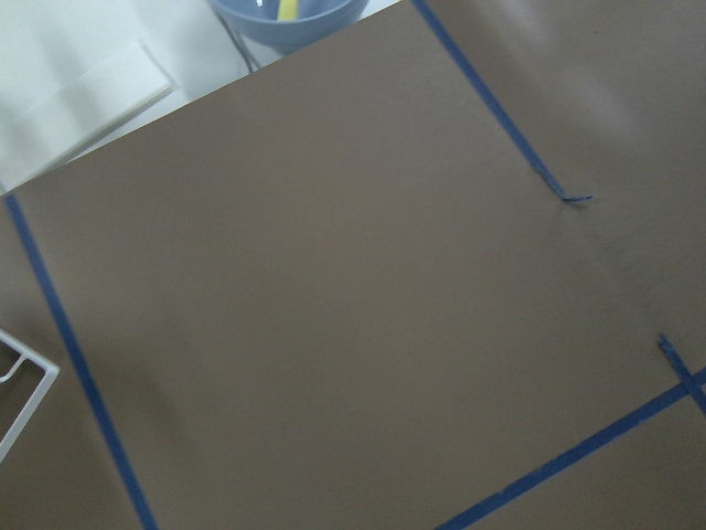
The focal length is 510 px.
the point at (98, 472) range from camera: 37.3 centimeters
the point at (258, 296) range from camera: 40.0 centimeters
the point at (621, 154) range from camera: 42.1 centimeters
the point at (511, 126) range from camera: 42.9 centimeters
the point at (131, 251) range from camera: 41.1 centimeters
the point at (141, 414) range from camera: 38.2 centimeters
